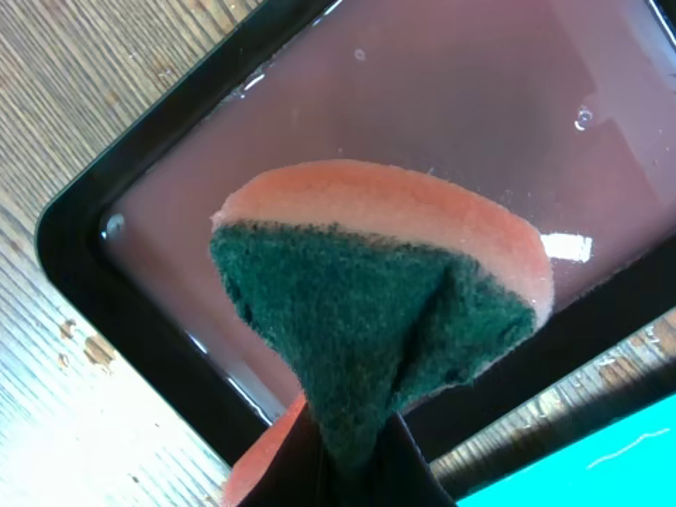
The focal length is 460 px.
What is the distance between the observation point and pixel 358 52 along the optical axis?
0.643 ft

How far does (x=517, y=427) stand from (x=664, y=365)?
7.9 cm

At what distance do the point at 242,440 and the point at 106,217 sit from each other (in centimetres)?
12.5

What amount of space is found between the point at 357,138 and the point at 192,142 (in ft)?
0.24

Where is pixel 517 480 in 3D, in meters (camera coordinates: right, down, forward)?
(0.097, 0.123, 0.243)

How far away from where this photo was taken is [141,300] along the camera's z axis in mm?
224

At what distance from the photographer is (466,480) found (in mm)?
246

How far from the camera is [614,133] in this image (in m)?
0.20

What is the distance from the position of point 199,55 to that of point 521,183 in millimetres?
156

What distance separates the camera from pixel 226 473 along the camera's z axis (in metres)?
0.26

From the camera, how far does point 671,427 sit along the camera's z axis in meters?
0.23

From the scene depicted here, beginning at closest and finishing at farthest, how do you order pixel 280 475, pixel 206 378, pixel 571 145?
pixel 280 475, pixel 571 145, pixel 206 378

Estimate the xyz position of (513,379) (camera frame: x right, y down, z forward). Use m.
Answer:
(0.079, 0.057, 0.203)

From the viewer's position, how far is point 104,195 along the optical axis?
207 millimetres

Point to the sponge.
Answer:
(375, 310)

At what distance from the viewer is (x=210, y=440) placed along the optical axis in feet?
0.68

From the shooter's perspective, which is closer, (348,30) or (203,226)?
(348,30)

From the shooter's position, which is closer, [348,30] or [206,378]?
[348,30]
